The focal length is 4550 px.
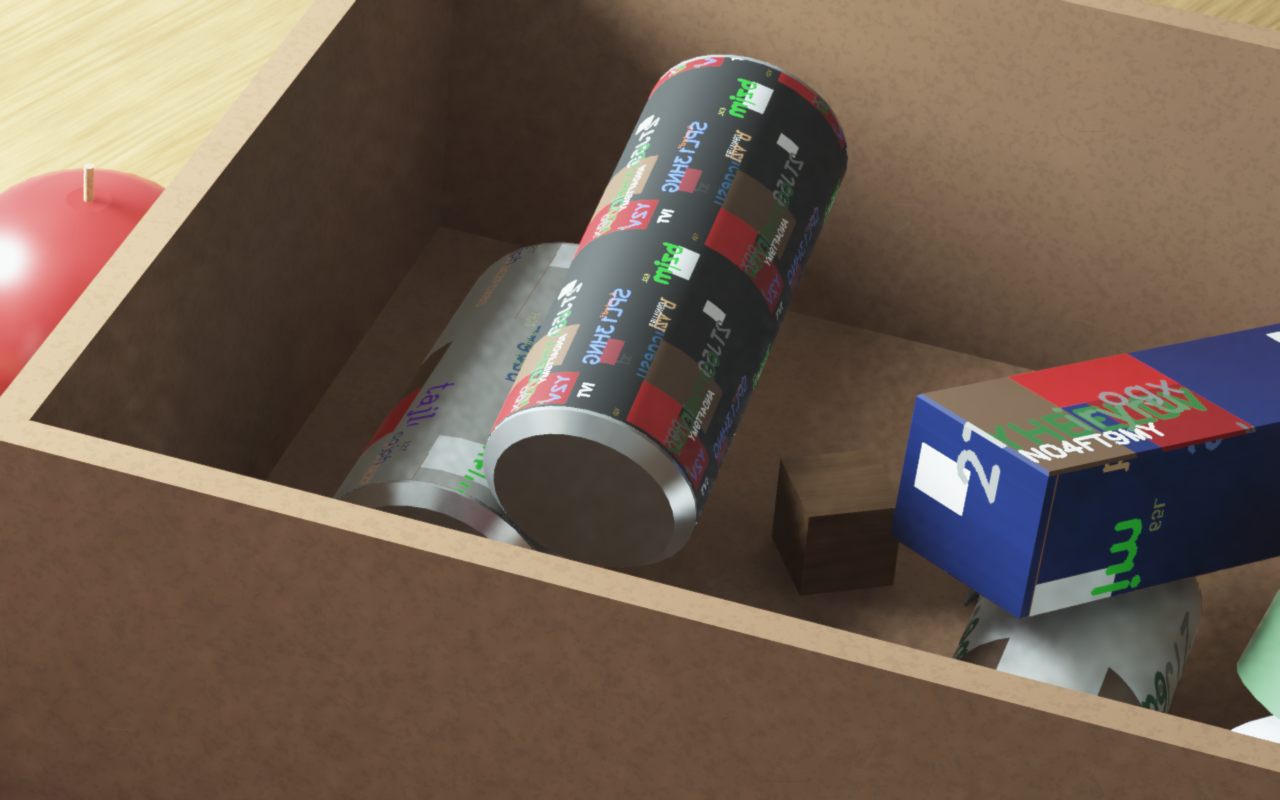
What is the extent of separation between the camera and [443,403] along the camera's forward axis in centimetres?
111.9

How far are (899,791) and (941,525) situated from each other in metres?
0.110

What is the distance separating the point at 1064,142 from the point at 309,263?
0.206 metres

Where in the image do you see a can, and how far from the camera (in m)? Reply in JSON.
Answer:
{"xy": [667, 313], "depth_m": 1.074}

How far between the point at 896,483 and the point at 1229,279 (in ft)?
0.349

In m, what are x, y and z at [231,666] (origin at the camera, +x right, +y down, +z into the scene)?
(-0.091, 0.060, 1.019)

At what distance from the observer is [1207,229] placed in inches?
48.07

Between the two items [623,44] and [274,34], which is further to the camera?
[274,34]

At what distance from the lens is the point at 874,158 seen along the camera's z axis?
1242 mm

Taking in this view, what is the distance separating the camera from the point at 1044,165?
1.226m

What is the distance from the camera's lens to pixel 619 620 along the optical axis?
0.977 metres

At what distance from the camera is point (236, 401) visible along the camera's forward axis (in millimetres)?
1155

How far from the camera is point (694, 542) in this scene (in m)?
1.187

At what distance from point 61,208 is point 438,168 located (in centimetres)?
15.2

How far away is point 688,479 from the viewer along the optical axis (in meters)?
1.059

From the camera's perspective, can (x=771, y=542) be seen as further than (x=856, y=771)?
Yes

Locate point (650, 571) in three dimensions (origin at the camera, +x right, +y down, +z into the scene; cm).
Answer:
(0.3, 4.4, 117.6)

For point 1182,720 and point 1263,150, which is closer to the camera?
point 1182,720
